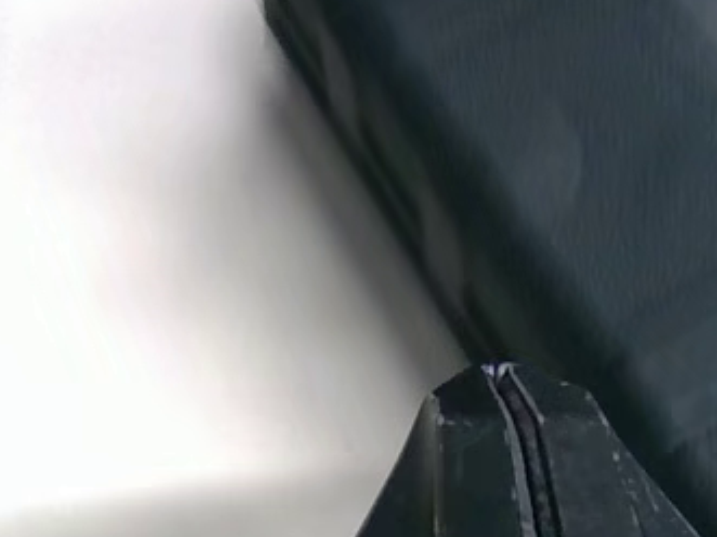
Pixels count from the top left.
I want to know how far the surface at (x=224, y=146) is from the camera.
It's 21.4 centimeters away.
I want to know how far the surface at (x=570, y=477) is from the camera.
It's 6.8 centimeters away.
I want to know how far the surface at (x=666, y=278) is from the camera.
It's 11.9 centimeters away.
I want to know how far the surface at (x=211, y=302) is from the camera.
It's 19.0 centimeters away.
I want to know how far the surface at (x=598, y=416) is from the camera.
It's 7.5 centimeters away.
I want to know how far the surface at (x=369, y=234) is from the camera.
It's 19.1 centimeters away.
